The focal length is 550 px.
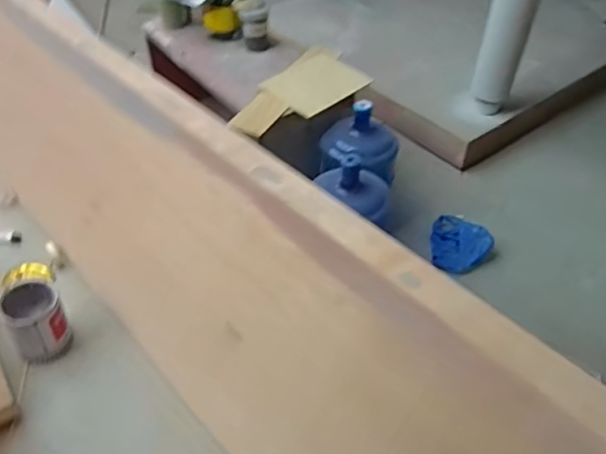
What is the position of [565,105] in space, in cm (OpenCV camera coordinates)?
(107.9, -50.0, 228.5)

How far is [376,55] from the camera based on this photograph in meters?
2.55

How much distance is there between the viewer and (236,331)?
118.6 cm

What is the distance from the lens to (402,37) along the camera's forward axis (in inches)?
105.51

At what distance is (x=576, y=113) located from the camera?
2307 mm

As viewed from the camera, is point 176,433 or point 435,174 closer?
point 176,433

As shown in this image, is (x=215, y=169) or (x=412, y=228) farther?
(x=412, y=228)

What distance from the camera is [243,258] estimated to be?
106.6 cm

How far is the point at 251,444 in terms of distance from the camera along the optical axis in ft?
3.94

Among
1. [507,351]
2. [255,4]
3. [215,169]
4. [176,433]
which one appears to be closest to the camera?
[507,351]

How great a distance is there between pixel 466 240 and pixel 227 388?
3.205 ft

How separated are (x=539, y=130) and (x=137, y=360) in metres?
1.76

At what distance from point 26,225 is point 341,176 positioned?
1283mm

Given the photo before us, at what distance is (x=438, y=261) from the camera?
188.6cm

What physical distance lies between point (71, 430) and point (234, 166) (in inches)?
37.05

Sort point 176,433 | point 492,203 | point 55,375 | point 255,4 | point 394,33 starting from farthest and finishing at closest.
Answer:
point 394,33 > point 492,203 > point 255,4 > point 55,375 > point 176,433

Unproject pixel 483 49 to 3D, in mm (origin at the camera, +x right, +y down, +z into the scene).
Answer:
(683, -677, 2096)

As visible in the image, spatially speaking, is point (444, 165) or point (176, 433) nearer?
point (176, 433)

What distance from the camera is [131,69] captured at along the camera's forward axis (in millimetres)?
1153

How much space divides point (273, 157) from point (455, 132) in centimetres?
135.0

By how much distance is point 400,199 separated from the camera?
2230mm

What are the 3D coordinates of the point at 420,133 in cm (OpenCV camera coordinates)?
(46.4, -37.1, 217.8)

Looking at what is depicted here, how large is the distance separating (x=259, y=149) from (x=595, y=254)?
1.34 meters
